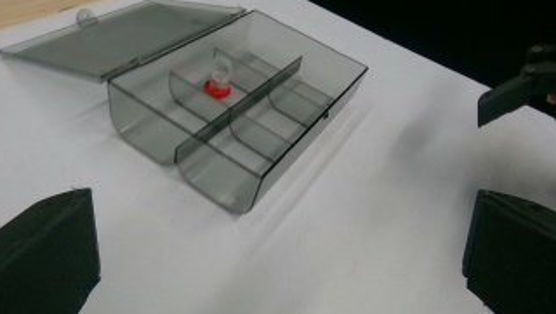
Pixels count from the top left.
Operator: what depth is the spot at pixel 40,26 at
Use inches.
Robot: 13.2 inches
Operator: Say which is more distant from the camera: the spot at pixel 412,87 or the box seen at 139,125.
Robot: the spot at pixel 412,87
